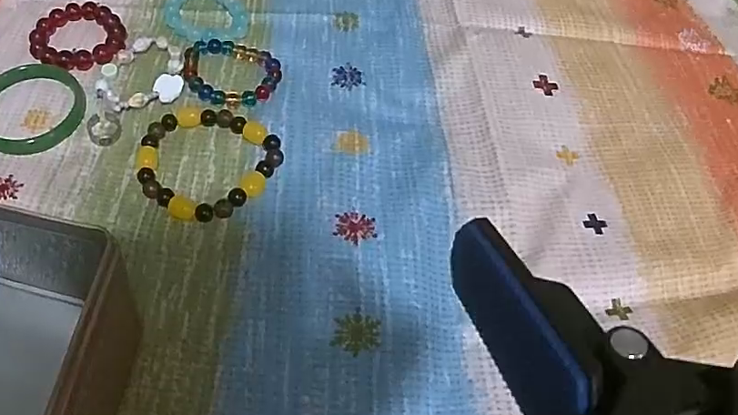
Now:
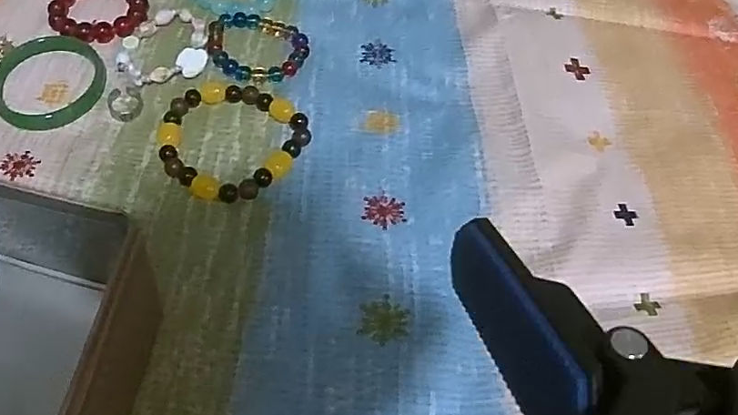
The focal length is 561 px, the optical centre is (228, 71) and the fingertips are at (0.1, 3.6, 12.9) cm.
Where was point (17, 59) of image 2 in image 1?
[0, 87]
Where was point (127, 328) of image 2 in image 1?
[108, 342]
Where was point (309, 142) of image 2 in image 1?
[282, 163]
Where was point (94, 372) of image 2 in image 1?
[75, 383]
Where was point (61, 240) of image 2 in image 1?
[45, 259]
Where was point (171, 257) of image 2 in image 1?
[150, 275]
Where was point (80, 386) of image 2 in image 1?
[62, 395]
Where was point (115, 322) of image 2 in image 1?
[95, 336]
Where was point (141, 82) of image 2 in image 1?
[119, 108]
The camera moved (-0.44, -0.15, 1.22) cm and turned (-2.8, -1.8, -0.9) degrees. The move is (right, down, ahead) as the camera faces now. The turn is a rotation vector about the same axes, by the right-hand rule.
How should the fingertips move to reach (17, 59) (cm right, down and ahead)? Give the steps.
Match in image 1: (0, 87)
Lens distortion: small
Without the rotation = (0, 87) rotated by (2.8, 1.8, 0.9) degrees = (20, 56)
Shift in x = 20 - 17 = 3 px, too small to triangulate
Depth by eye ≈ 35.1 cm
Right of the camera ≈ -13.9 cm
Down from the camera ≈ -0.8 cm
Offset = (right, down, depth) - fingertips = (-13.9, -0.8, 35.1) - (0.1, 3.6, 12.9) = (-14.0, -4.4, 22.2) cm
Between the fingers? no
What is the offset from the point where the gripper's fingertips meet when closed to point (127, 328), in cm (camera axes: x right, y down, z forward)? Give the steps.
Match in image 1: (108, 342)
Lens distortion: too large to triangulate
Depth by eye ≈ 18.0 cm
Right of the camera ≈ -3.5 cm
Down from the camera ≈ 9.1 cm
Offset = (right, down, depth) - fingertips = (-3.5, 9.1, 18.0) - (0.1, 3.6, 12.9) = (-3.6, 5.5, 5.1) cm
Between the fingers? no
